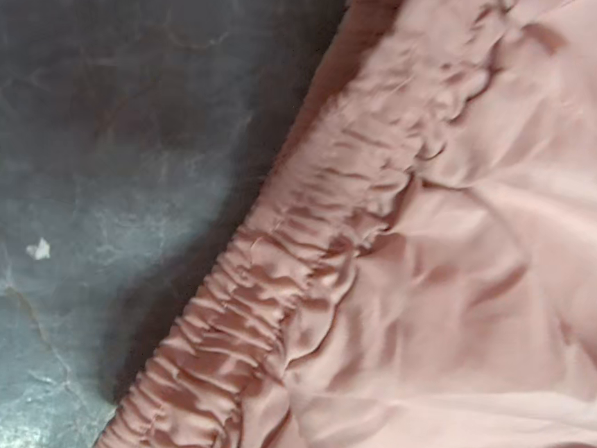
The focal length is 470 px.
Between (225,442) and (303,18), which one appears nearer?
(225,442)

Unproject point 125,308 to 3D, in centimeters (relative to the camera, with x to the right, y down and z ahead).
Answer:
(-5.9, 2.7, 15.4)

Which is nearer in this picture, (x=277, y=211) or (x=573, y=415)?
(x=277, y=211)

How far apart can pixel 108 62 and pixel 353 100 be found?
0.08 m

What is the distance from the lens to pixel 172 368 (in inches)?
5.29

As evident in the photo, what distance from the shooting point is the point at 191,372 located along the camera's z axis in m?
0.14

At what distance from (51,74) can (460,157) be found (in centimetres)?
12.8

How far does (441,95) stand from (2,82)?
0.13m

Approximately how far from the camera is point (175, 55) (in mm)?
149

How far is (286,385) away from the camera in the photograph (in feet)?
0.48

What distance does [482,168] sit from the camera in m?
0.15

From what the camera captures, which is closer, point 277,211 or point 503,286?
point 277,211

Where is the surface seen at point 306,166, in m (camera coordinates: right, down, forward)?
(0.002, -0.016, 0.143)

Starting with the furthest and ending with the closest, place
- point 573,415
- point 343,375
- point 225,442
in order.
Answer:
point 573,415
point 343,375
point 225,442

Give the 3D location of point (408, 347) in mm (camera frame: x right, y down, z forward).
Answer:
(36, 39, 161)

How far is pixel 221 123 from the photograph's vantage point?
157mm

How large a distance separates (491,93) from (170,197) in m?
0.10

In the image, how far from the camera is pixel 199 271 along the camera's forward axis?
0.529 ft

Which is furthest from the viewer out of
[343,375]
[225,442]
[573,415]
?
[573,415]

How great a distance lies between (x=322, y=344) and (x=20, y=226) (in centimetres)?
10.2

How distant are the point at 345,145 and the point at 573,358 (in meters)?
0.11

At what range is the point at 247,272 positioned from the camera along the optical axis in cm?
14.4

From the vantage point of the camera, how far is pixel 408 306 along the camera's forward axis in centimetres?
16.1
